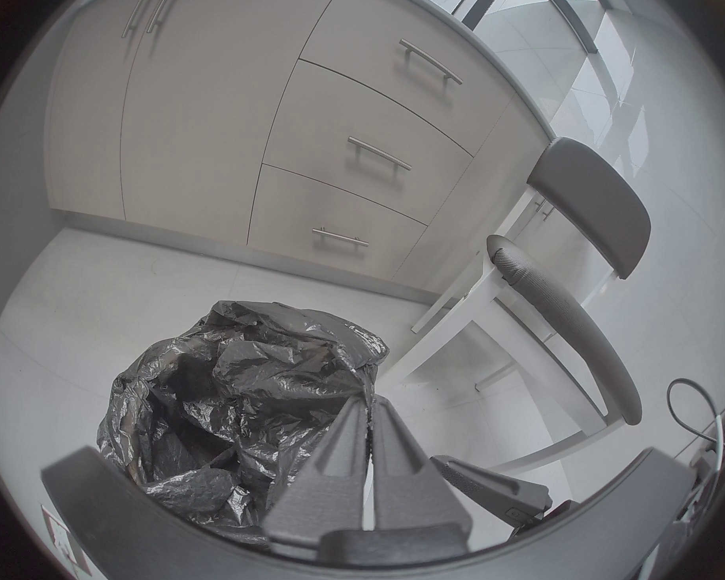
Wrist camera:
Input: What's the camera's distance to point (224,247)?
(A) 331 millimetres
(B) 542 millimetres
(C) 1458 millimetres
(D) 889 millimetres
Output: B
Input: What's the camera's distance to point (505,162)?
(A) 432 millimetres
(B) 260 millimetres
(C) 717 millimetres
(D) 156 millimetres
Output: A
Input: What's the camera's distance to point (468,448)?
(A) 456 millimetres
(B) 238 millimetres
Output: A
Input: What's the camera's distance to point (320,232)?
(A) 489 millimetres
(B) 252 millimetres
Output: A
